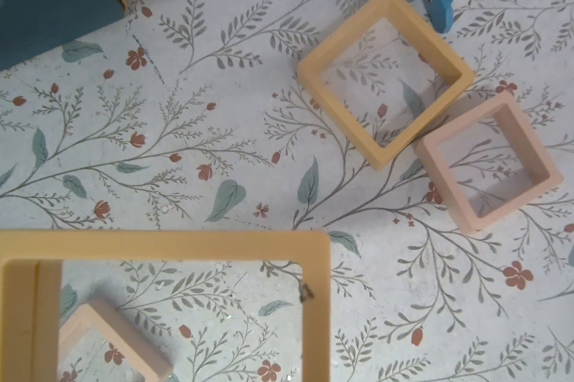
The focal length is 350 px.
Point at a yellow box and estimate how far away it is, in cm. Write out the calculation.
Location: (389, 6)
Edges: (334, 122), (433, 29)
Span in the image = √((433 - 334)² + (122 - 29)²) = 136 px
Actual span ≈ 9.5 cm
Distance from the camera = focal length × actual span / span in the image = 350 × 9.5 / 136 = 24.4 cm
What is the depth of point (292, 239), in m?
0.102
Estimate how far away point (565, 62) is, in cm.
26.3
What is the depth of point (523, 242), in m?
0.249
